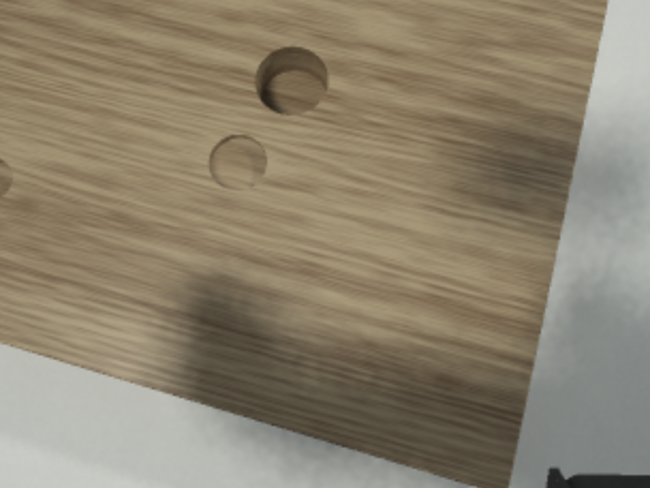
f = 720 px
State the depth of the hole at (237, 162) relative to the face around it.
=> 0.4 cm.
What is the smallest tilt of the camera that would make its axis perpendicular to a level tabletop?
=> 10°.
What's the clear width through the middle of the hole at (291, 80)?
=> 2.4 cm.
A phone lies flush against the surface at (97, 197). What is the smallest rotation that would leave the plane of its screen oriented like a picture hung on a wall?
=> 90°.
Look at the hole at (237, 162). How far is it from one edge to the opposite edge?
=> 1.9 cm.
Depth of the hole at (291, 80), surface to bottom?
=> 2.0 cm.
